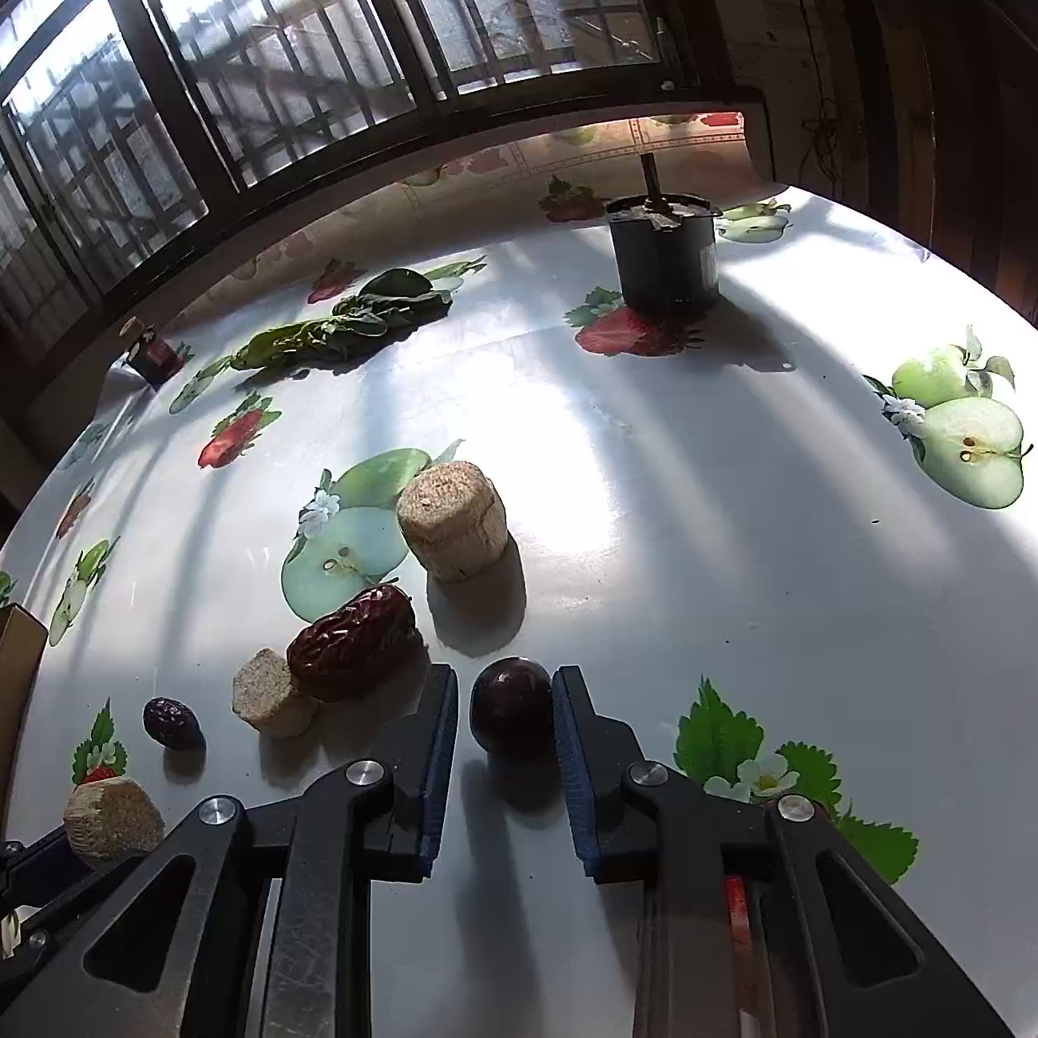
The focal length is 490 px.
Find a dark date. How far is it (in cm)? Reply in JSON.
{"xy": [339, 657], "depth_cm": 13.6}
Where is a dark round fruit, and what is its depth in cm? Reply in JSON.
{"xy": [513, 723], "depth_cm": 11.6}
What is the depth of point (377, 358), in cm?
29.3
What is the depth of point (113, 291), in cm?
108.7
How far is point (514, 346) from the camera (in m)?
0.253
